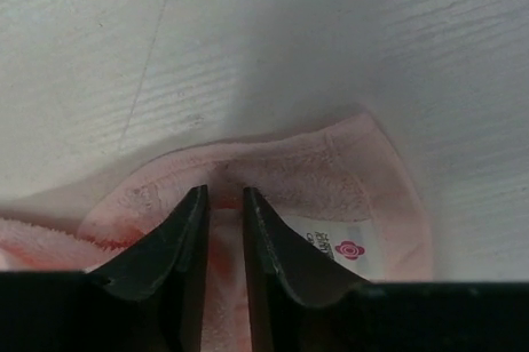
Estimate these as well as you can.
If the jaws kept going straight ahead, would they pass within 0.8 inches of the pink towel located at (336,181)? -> Nope
